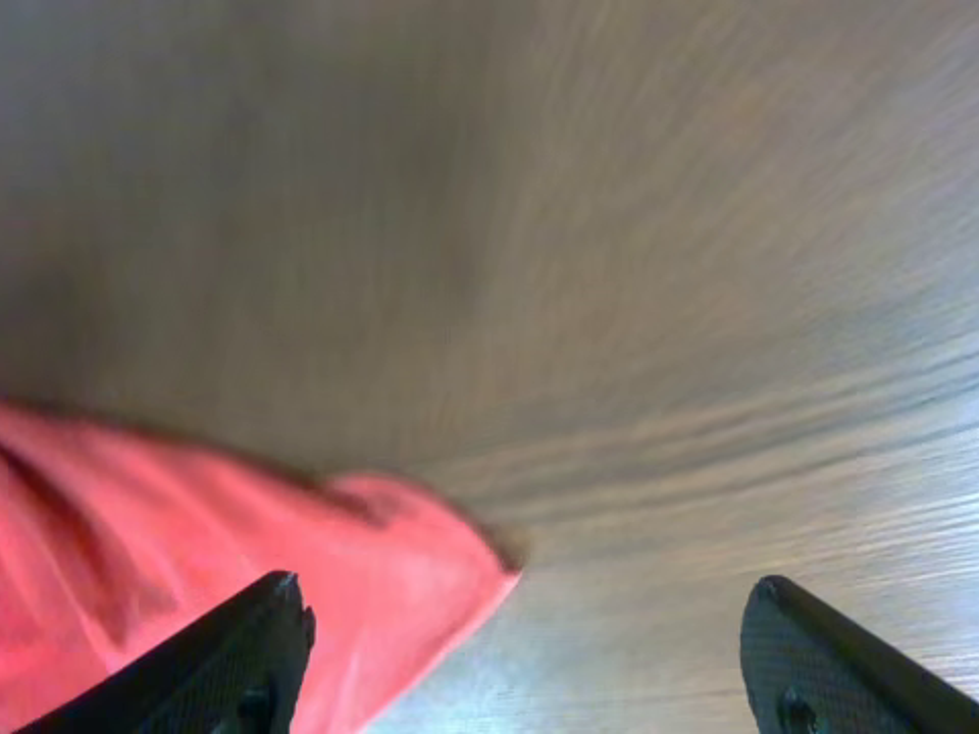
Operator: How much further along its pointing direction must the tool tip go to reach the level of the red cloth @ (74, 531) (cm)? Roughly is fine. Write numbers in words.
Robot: Seventeen centimetres
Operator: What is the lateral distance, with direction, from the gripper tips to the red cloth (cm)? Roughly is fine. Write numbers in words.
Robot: Left by twenty-one centimetres
